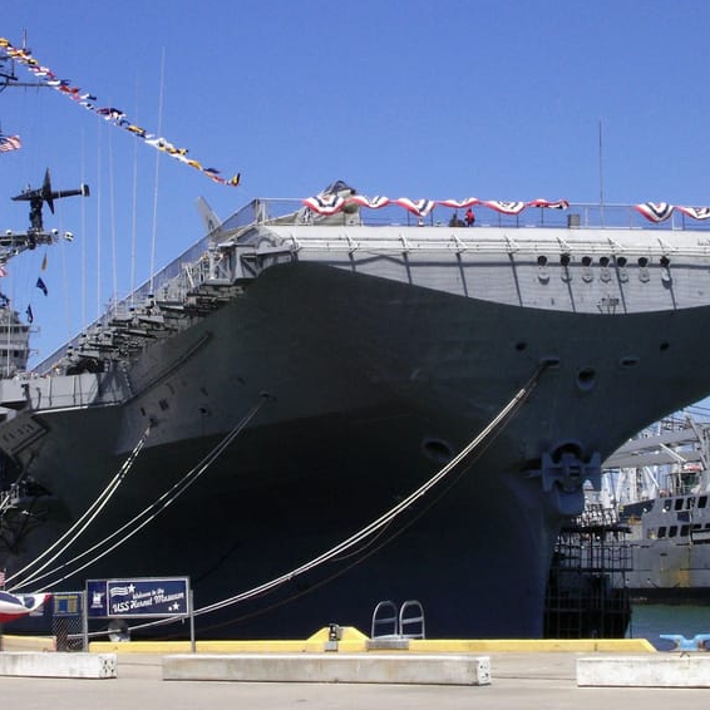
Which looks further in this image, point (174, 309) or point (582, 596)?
point (582, 596)

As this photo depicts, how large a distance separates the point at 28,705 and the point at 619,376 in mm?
12110

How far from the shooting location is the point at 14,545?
3167cm

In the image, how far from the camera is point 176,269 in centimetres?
2216

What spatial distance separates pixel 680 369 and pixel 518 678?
10.0 meters

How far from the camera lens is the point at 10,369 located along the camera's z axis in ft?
112

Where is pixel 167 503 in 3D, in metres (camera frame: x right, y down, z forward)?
(-3.12, 2.47, 23.95)

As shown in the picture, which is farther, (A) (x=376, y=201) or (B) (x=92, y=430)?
(B) (x=92, y=430)

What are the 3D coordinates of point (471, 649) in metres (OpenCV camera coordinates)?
(1.25, 3.17, 15.58)

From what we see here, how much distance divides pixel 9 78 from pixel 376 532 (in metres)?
18.7

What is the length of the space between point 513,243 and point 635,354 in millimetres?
2649

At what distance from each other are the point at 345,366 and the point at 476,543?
369 cm

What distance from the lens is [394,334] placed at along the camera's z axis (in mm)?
19271

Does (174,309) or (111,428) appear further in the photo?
(111,428)

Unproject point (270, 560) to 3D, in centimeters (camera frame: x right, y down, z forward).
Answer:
(-142, 343, 2408)

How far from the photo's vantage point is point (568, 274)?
1926cm

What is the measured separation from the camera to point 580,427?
820 inches

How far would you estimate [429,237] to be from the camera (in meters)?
18.9

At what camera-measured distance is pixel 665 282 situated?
64.0 feet

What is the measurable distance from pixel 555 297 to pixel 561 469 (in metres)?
2.84

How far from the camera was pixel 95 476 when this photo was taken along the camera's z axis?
2654 centimetres
